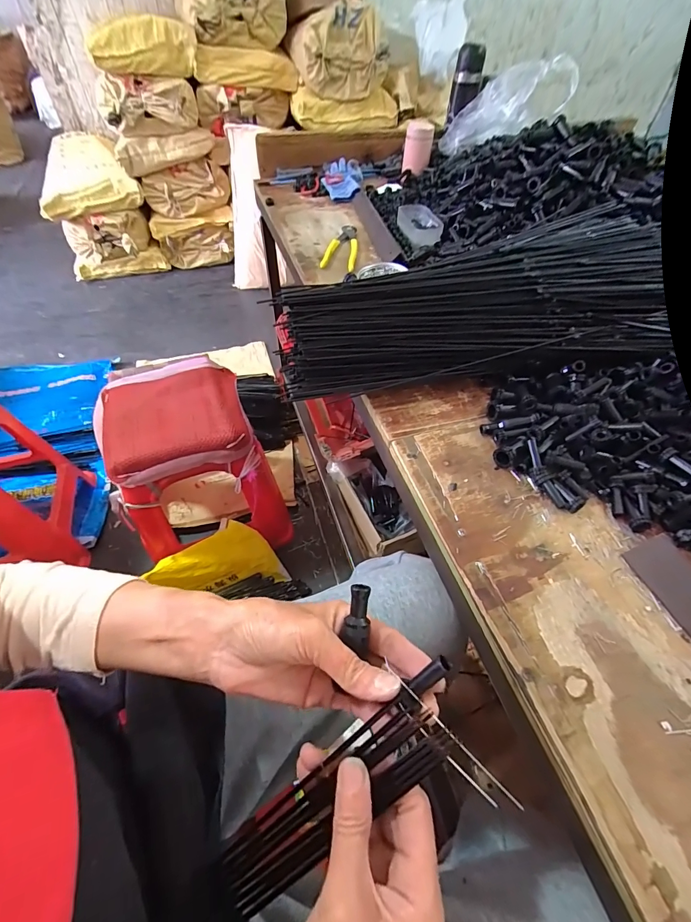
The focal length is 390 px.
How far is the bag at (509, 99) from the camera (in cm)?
84.9
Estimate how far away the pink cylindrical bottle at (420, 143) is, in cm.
94.7
